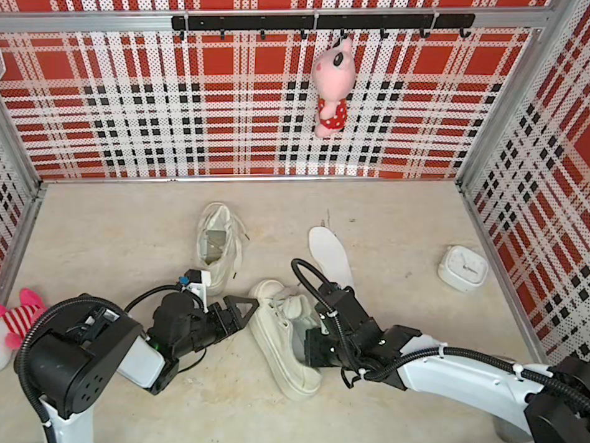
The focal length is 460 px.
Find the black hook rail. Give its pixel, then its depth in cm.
(262, 22), 89.4 cm
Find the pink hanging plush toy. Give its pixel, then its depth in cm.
(334, 69), 92.1 cm
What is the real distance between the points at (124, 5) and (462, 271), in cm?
91.2
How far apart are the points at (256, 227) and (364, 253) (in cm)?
26.8
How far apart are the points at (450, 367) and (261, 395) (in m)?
0.411
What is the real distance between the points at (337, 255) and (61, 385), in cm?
73.3
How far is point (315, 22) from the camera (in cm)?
90.0
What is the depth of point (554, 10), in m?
0.892
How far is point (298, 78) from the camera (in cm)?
105.5
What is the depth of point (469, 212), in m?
1.230
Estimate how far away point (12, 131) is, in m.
1.131
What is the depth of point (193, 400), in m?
0.870
